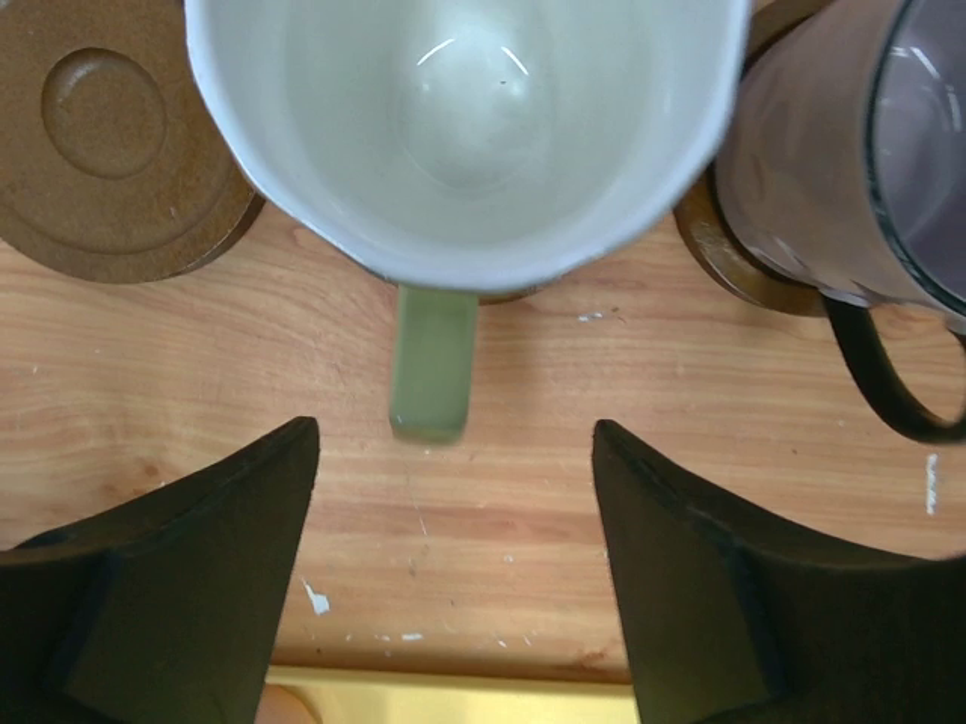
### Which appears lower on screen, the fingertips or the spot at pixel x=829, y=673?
The spot at pixel x=829, y=673

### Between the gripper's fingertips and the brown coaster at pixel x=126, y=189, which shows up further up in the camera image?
The brown coaster at pixel x=126, y=189

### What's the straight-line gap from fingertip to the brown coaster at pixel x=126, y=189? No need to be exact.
About 6 inches

